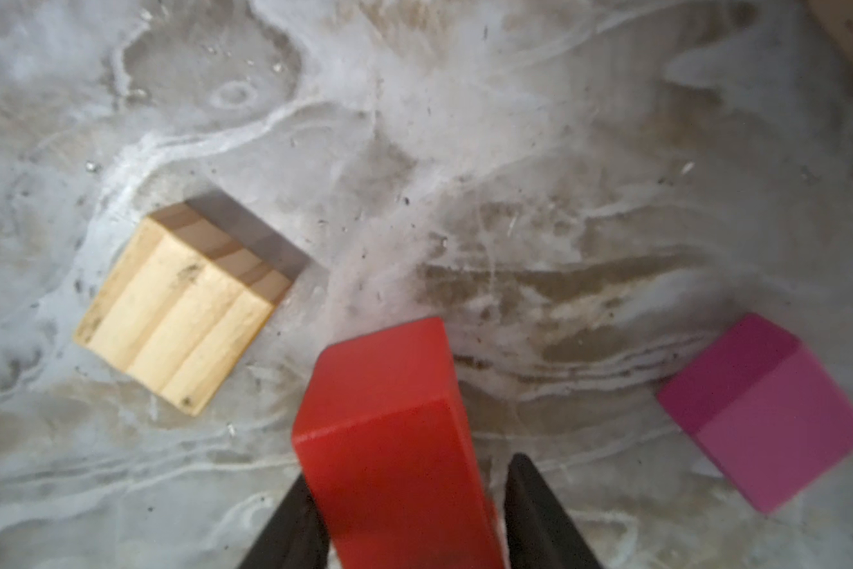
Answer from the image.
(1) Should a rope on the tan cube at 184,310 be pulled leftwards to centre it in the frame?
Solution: No.
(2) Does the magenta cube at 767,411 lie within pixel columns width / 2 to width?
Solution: Yes.
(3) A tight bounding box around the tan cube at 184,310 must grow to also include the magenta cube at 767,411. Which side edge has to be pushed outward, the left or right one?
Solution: Right.
